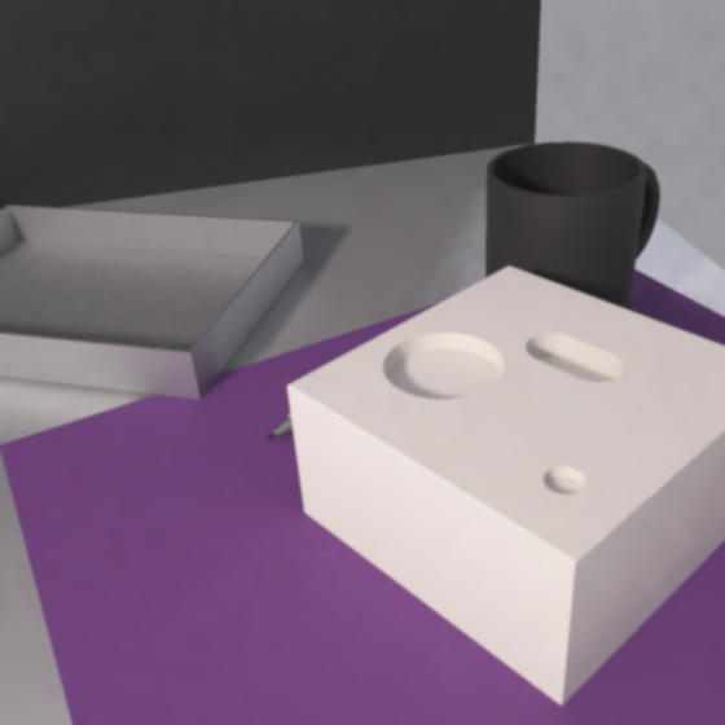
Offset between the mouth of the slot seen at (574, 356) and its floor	1.1 centimetres
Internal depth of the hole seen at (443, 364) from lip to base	0.8 centimetres
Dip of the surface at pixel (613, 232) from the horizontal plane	90°
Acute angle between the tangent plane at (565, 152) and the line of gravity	0°
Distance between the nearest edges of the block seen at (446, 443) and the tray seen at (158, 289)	10.5 centimetres
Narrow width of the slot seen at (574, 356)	2.2 centimetres
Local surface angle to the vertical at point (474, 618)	0°
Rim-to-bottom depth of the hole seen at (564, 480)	0.4 centimetres
